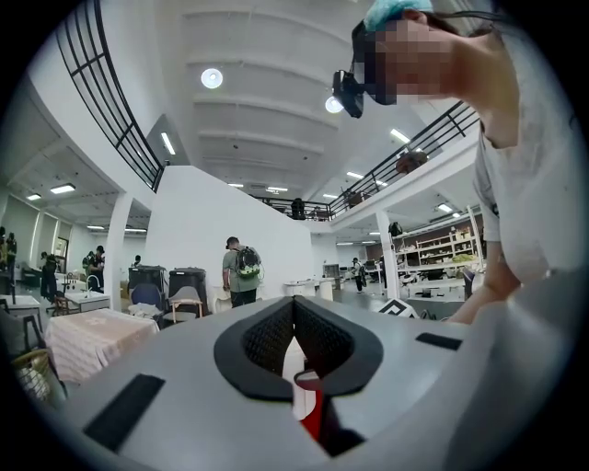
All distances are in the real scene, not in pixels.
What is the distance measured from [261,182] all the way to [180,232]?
4576 mm

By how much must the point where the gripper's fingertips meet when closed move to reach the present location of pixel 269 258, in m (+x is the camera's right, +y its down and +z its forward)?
(-0.520, 0.488, 2.743)

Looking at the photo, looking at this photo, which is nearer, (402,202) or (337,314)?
(337,314)

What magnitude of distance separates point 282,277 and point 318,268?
318.2 centimetres

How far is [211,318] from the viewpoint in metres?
0.068

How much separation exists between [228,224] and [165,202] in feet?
5.048

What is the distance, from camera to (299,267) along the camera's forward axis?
3152 millimetres

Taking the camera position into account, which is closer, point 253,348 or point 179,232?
point 253,348

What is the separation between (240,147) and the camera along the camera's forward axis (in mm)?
4263

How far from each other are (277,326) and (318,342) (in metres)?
0.030

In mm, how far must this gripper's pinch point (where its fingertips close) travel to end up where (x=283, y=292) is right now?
2936

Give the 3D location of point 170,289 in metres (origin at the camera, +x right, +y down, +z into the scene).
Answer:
(-1.927, 0.884, 1.667)

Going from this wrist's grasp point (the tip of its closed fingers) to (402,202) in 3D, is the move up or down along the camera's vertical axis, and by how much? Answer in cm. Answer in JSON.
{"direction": "up", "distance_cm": 80.3}

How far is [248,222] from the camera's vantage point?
2891 mm

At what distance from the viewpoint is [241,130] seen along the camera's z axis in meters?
3.669

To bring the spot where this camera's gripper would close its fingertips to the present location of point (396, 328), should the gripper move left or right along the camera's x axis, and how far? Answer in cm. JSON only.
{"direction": "right", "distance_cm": 4.4}

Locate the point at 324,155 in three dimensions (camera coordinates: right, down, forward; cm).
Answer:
(116.9, -294.2, 480.8)

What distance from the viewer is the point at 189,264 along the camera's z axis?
2217 mm

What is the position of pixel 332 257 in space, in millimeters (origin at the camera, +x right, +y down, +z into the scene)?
(1752, 1076, 6039)

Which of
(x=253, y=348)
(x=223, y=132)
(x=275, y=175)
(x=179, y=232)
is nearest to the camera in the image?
(x=253, y=348)

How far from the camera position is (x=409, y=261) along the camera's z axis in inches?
124.88

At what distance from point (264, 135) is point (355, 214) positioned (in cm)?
394.8

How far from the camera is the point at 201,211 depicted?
255.5 centimetres

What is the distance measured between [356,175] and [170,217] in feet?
21.570

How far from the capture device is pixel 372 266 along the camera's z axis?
583.8 cm

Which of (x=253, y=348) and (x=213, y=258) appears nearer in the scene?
(x=253, y=348)

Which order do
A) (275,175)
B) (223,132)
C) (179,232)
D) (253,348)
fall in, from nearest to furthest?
(253,348)
(179,232)
(223,132)
(275,175)
